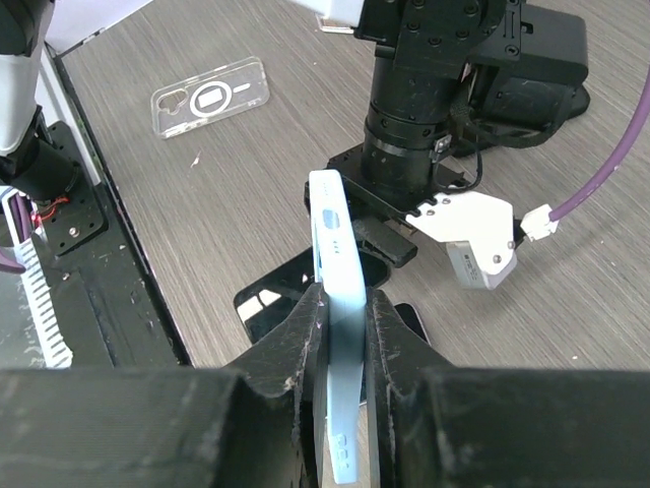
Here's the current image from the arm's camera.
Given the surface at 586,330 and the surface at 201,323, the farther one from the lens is the surface at 201,323.
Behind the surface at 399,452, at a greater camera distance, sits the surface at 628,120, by 0.357 m.
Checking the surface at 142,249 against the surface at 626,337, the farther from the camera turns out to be the surface at 142,249.
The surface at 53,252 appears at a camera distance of 0.527 m.
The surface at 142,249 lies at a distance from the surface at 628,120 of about 0.533 m.
